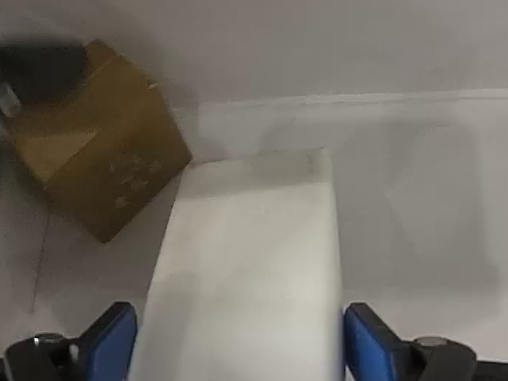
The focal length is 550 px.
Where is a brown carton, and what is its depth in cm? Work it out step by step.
Location: (101, 149)
Endpoints: (46, 195), (156, 87)
Size in pixels = sqrt((156 - 46)^2 + (195 - 87)^2) = 154 px
True size: about 6.0 cm
Depth = focal length * true size / size in pixels = 550 * 6.0 / 154 = 21.4 cm
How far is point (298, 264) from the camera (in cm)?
14.6
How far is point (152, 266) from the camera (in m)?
0.23
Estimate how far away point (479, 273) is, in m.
0.21
